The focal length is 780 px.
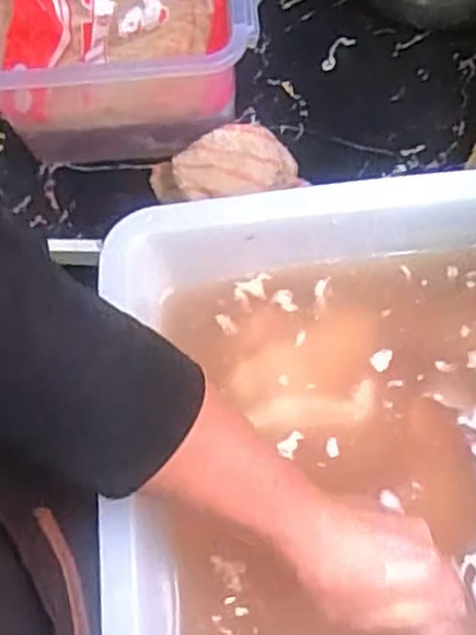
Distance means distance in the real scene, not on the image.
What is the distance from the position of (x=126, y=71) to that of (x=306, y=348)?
24.2cm

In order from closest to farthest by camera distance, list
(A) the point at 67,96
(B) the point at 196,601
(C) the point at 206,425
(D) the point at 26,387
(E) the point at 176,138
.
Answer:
(D) the point at 26,387 < (C) the point at 206,425 < (B) the point at 196,601 < (A) the point at 67,96 < (E) the point at 176,138

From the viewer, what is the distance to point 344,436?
54.1 centimetres

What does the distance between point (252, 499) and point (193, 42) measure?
0.378 meters

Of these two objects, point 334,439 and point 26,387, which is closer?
point 26,387

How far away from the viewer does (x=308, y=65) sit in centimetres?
72.0

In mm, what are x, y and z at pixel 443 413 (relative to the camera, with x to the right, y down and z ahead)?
(146, 68, 541)

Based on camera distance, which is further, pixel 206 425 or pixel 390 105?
pixel 390 105

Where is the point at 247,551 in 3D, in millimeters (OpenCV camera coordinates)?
(7, 154, 514)

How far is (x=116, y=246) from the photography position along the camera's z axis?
54.2 centimetres

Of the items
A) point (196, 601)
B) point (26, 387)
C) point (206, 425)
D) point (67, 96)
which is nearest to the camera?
point (26, 387)

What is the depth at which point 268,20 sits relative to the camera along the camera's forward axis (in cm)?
73.4

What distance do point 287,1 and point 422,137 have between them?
188 millimetres

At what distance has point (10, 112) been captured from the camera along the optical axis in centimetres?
64.9

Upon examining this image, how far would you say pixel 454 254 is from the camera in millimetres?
567

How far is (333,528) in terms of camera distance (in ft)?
1.471

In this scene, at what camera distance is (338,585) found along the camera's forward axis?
43.7cm

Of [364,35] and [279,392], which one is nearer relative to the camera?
[279,392]

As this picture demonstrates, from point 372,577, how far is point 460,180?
26.2cm

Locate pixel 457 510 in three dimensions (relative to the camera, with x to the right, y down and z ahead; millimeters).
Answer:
(148, 129, 514)

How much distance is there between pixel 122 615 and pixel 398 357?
25.3 centimetres

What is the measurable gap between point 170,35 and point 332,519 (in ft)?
1.298

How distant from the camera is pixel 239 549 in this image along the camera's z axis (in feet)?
1.693
